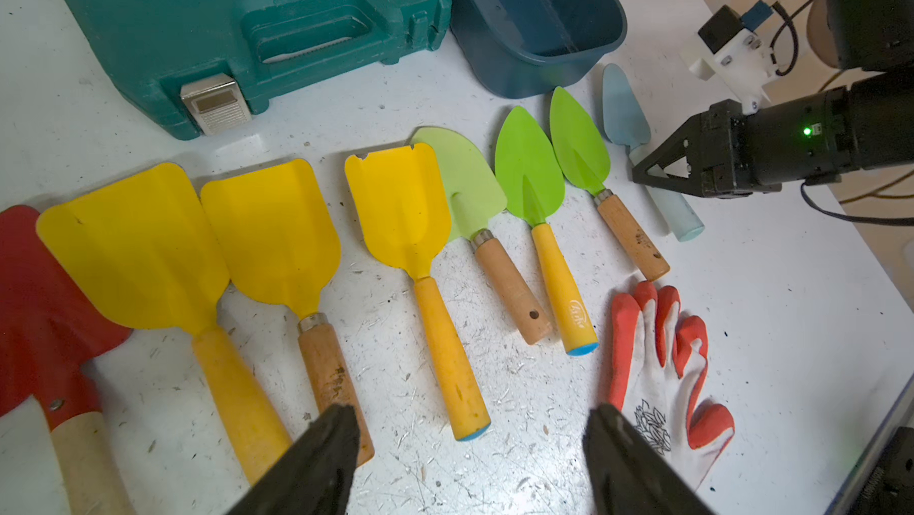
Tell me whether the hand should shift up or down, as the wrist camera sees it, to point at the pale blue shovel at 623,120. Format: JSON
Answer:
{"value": "up"}
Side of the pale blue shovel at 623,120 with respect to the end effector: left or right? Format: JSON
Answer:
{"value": "right"}
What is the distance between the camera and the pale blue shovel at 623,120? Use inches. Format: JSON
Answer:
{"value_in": 15.2}
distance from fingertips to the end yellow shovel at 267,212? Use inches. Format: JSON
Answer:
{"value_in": 8.0}
